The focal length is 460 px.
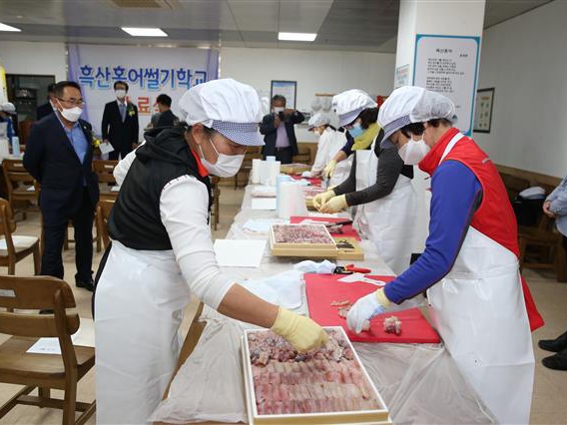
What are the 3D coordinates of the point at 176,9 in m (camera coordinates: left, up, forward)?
(1.31, 2.47, 5.64)

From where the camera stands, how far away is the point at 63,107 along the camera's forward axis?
3034 millimetres

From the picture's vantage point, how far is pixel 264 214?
2914 mm

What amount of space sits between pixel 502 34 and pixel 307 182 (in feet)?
11.8

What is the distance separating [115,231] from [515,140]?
534 centimetres

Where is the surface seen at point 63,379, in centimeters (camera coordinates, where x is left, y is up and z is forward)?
(79, -60, 167)

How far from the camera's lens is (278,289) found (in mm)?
1645

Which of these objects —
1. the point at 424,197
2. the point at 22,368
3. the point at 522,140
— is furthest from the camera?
the point at 522,140

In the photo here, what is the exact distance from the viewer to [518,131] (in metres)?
5.44

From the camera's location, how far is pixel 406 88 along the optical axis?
61.8 inches

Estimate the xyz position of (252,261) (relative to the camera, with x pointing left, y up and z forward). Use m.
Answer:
(0.13, -0.21, 1.98)

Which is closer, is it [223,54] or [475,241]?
[475,241]

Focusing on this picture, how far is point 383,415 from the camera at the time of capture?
95cm

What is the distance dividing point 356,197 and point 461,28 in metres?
2.02

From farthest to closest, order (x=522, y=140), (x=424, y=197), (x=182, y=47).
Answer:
1. (x=182, y=47)
2. (x=522, y=140)
3. (x=424, y=197)

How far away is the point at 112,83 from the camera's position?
8353mm

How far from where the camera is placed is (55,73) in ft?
27.7

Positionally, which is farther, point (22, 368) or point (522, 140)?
point (522, 140)

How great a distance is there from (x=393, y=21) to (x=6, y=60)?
6863 mm

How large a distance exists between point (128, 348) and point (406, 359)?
0.81 m

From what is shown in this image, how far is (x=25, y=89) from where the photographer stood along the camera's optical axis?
851cm

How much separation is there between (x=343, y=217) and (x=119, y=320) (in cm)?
179

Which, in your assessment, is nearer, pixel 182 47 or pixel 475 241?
pixel 475 241
